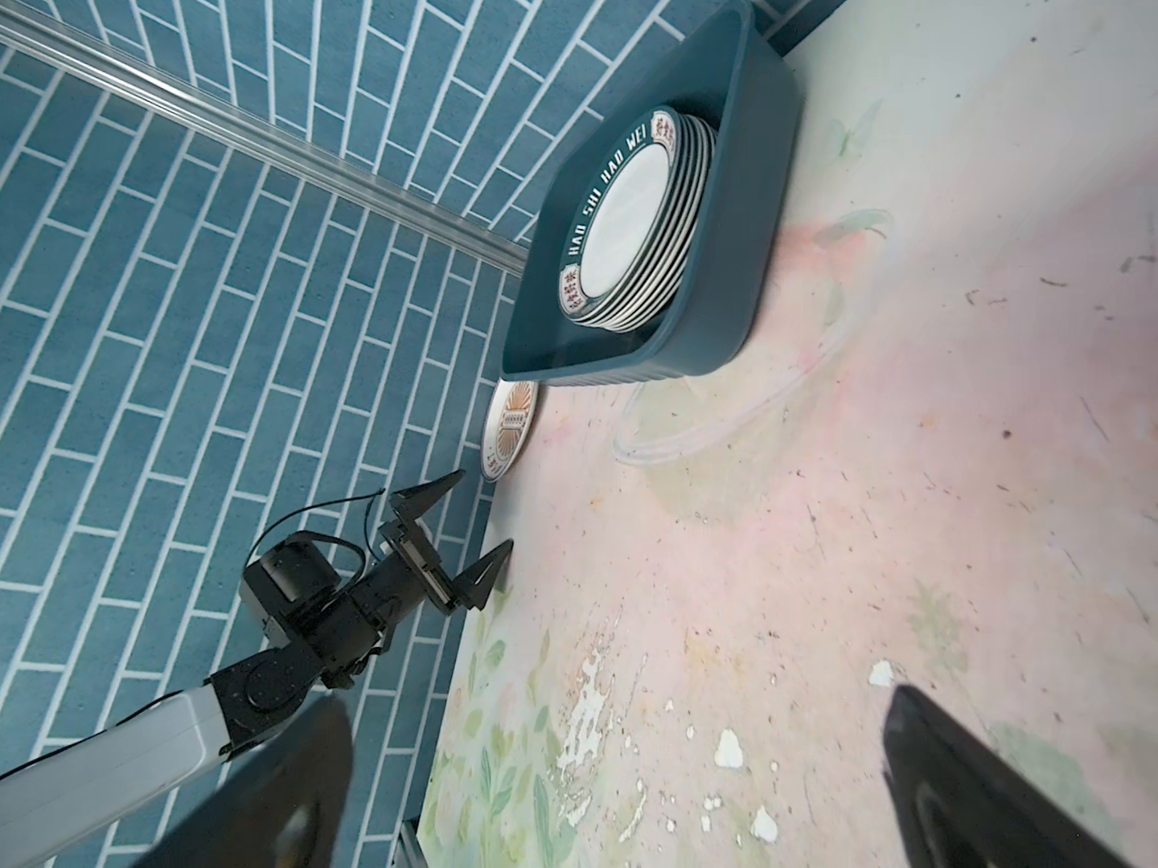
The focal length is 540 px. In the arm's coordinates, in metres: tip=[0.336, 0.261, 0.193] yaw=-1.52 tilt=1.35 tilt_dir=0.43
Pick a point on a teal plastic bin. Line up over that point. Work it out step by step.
Teal plastic bin: at (737, 255)
Spot straight below the gripper: (1092, 777)
Gap right in the image ≈ -0.050 m
Gap up in the image ≈ 0.266 m
Image right, in the arm's axes = (cos(yaw), sin(yaw)) = (cos(-1.52), sin(-1.52)) = (0.051, -0.999)
Image up, in the arm's axes = (-sin(yaw), cos(yaw)) = (0.999, 0.051)
Move = gap right · image right + gap up · image up = -0.050 · (0.051, -0.999) + 0.266 · (0.999, 0.051) = (0.263, 0.064) m
New position = tip + move = (0.336, 0.261) + (0.263, 0.064) = (0.599, 0.325) m
Length of the move = √(0.263² + 0.064²) = 0.271 m
Lined up already (within 0.02 m)? 0.271 ≥ 0.02, so no
